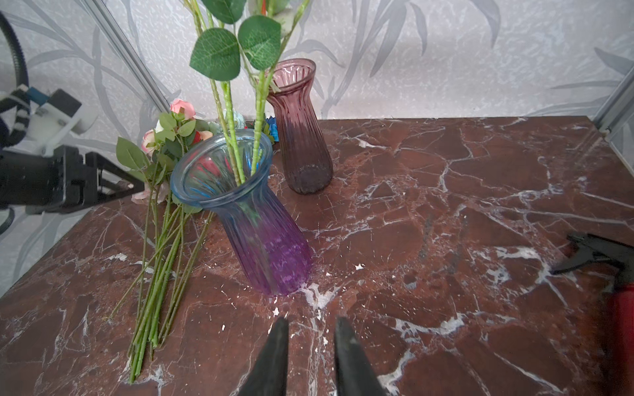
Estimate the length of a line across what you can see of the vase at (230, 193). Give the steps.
True span ≈ 21.3 cm
Opposite edges: (210, 137), (269, 295)
Apparent span = √((269 - 210)² + (295 - 137)²) = 169 px
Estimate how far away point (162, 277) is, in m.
0.392
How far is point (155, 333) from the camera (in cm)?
34.9
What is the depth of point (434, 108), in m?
0.556
